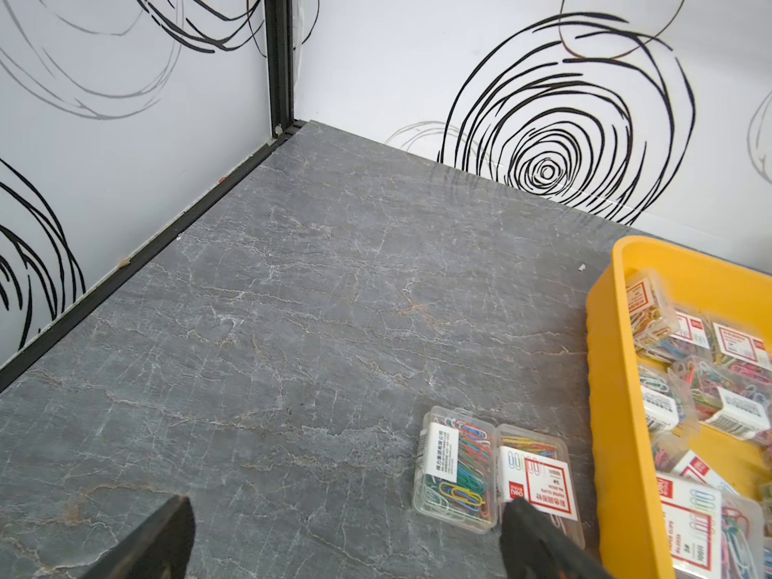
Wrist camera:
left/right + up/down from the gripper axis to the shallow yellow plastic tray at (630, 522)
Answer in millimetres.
Move 165 mm to the right and 105 mm down.

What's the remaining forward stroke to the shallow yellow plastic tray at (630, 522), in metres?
0.066 m ahead.

